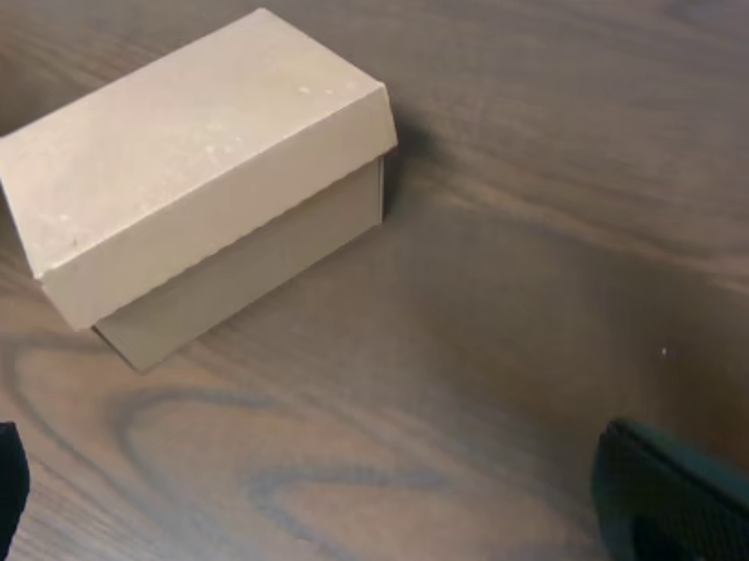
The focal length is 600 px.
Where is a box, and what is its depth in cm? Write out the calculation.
Position in the image: (196, 178)
Edges: (33, 272), (386, 96)
Size in the image = √((386 − 33)² + (272 − 96)²) = 394 px
Physical size ≈ 19.4 cm
Distance = focal length × physical size / size in the image = 600 × 19.4 / 394 = 29.5 cm
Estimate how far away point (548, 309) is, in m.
0.378
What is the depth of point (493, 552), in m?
0.313
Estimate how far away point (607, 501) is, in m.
0.090
